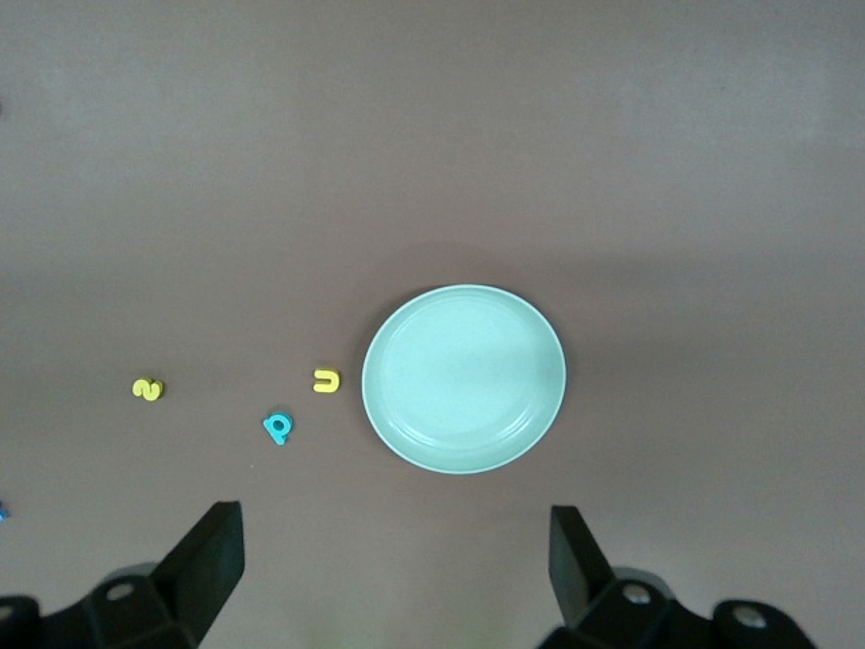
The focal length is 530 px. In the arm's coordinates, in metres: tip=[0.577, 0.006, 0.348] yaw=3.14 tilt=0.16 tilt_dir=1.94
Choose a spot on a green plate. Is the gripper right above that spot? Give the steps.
Green plate: at (462, 379)
Going straight down, the gripper lands at: (398, 292)
Error right in the picture ~ 0.062 m
Error up in the picture ~ -0.090 m
Picture right, in the arm's axes = (cos(yaw), sin(yaw)) = (cos(3.14), sin(3.14)) = (-1.000, 0.002)
Picture up, in the arm's axes = (-sin(yaw), cos(yaw)) = (-0.002, -1.000)
Move = error right * picture right + error up * picture up = 0.062 * (-1.000, 0.002) + (-0.090) * (-0.002, -1.000) = (-0.062, 0.090) m
New position = tip + move = (0.577, 0.006) + (-0.062, 0.090) = (0.515, 0.096) m
Distance to move = sqrt((-0.062)**2 + 0.090**2) = 0.109 m
Lined up (within 0.02 m)? 0.109 >= 0.02, so no
